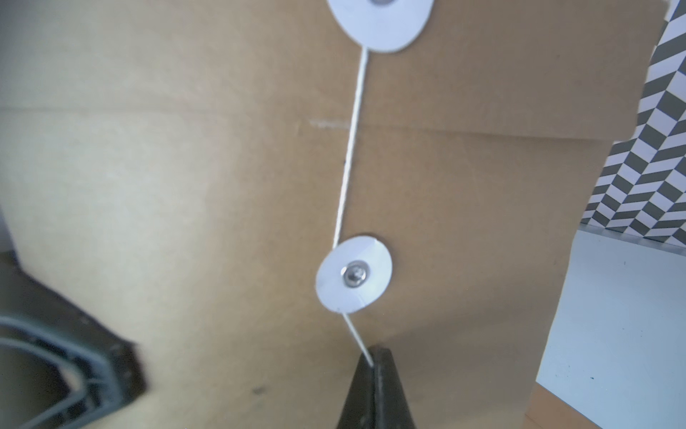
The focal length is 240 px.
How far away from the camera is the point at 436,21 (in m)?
0.06

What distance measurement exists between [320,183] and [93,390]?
85 millimetres

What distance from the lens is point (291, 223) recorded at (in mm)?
71

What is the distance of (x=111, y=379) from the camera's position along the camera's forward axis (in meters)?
0.07

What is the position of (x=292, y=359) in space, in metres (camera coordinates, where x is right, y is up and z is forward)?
(-0.024, -0.046, 0.087)

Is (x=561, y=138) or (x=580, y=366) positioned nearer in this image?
(x=561, y=138)

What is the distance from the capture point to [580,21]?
0.07m

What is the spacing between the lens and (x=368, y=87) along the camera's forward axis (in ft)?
0.21

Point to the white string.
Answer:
(351,149)

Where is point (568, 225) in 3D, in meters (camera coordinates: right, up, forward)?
(0.087, -0.001, 0.099)

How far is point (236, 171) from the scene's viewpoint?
0.06m

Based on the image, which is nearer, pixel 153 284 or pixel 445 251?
pixel 153 284

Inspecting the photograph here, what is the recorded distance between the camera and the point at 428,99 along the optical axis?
6.9 centimetres

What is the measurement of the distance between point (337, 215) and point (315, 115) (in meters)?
0.03

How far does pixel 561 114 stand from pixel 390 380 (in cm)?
10.0

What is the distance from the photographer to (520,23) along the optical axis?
69mm

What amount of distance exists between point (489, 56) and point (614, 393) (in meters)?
0.46

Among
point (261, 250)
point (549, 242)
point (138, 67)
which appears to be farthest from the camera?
point (549, 242)
